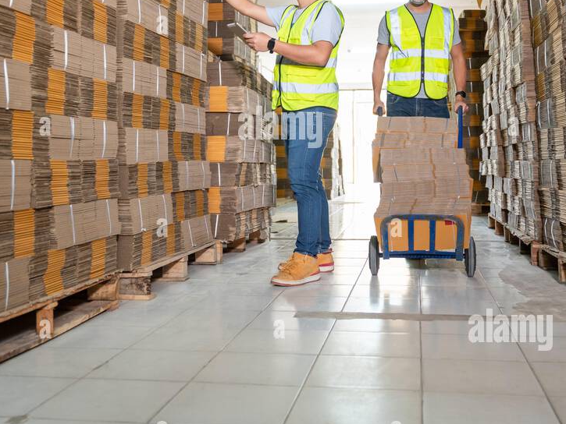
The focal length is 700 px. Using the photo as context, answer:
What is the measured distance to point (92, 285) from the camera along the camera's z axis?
4589 mm

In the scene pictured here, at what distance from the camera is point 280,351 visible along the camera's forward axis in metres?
3.66

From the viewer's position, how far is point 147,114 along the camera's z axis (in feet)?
17.3

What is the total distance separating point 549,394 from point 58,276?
2.68 metres

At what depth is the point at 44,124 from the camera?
389 cm

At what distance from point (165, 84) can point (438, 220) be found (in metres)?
2.47

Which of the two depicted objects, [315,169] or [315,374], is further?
[315,169]

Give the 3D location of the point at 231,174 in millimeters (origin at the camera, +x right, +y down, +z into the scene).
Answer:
(-504, -366, 6852)

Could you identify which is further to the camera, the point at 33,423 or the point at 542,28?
the point at 542,28

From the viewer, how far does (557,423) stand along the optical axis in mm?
2612

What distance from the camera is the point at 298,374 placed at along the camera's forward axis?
10.7ft

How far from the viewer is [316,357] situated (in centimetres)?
354

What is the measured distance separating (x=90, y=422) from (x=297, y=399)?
2.66 ft

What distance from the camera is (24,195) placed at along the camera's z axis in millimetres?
3691

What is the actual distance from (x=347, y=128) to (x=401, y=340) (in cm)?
2358

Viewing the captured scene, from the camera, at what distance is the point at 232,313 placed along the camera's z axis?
180 inches

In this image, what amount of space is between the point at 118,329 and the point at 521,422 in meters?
2.43

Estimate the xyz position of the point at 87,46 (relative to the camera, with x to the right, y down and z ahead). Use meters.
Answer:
(-1.22, -1.04, 4.34)

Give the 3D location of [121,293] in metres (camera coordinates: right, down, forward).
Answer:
(-1.17, 0.58, 5.12)

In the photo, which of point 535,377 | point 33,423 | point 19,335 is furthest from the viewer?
point 19,335

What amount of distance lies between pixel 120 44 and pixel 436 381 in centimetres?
312

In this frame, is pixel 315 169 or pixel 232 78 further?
pixel 232 78

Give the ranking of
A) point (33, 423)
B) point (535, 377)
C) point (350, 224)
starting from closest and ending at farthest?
point (33, 423)
point (535, 377)
point (350, 224)
